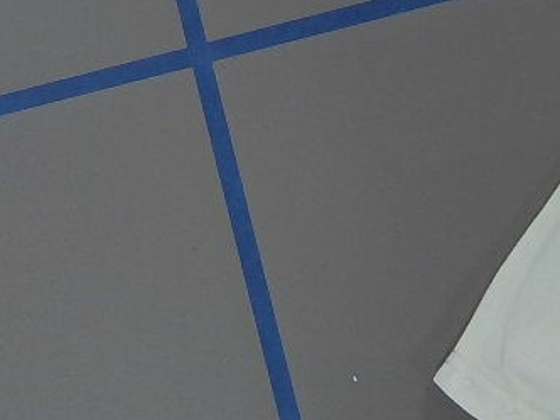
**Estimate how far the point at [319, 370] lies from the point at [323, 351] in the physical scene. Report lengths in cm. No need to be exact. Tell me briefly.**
Looks like 1 centimeter.

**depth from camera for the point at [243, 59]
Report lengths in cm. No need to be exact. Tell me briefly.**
It's about 38 centimeters away.

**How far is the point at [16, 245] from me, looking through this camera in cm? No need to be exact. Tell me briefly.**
It's roughly 40 centimeters from the lens.

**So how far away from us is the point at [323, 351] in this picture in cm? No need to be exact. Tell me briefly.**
39 centimeters.

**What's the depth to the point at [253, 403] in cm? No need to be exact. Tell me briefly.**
39 centimeters or so.

